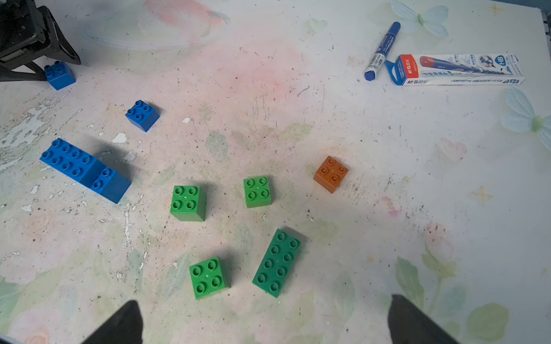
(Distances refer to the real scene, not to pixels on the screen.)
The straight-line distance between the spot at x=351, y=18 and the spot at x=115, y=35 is 43 centimetres.
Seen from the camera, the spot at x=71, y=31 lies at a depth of 44 centimetres.
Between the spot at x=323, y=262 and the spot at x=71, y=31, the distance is 57 centimetres.
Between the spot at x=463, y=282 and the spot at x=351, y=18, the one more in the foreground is the spot at x=463, y=282.
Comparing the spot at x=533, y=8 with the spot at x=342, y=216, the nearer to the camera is the spot at x=342, y=216.
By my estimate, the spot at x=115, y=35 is 44 centimetres from the camera.
